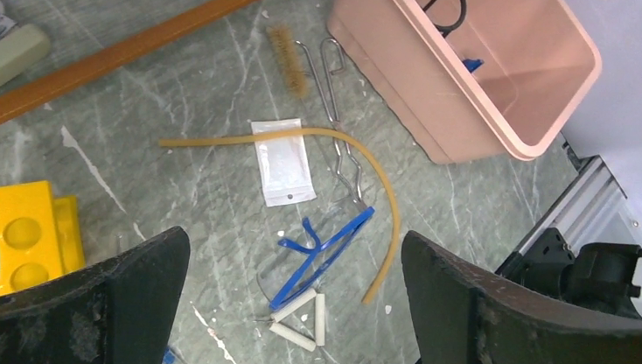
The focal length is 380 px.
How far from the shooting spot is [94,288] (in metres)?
0.08

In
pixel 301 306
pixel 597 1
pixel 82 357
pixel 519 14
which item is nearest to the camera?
pixel 82 357

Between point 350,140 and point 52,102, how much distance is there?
1.029ft

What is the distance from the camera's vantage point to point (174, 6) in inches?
16.47

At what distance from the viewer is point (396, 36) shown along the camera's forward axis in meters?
0.40

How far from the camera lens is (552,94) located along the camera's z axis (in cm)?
47.9

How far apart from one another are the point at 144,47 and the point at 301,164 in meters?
0.20

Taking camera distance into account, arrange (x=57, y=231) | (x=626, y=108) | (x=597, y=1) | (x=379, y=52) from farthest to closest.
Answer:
(x=626, y=108)
(x=597, y=1)
(x=379, y=52)
(x=57, y=231)

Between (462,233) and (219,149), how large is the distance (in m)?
0.34

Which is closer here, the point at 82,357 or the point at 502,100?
the point at 82,357

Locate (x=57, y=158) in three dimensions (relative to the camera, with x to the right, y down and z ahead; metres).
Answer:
(-0.248, -0.022, 0.345)

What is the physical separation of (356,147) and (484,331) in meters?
0.40

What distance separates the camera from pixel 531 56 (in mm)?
516

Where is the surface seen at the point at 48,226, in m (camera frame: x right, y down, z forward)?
(-0.192, 0.031, 0.256)

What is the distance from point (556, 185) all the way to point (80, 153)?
2.168ft

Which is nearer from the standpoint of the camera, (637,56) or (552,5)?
(552,5)

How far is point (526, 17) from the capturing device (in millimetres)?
490

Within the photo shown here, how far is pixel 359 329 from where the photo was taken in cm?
43.0

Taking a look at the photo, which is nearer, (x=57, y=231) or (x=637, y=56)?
(x=57, y=231)

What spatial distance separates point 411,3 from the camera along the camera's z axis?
36.0 cm

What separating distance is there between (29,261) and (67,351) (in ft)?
0.76

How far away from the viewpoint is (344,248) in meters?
0.44

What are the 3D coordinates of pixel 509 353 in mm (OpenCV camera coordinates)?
(34, 31, 69)
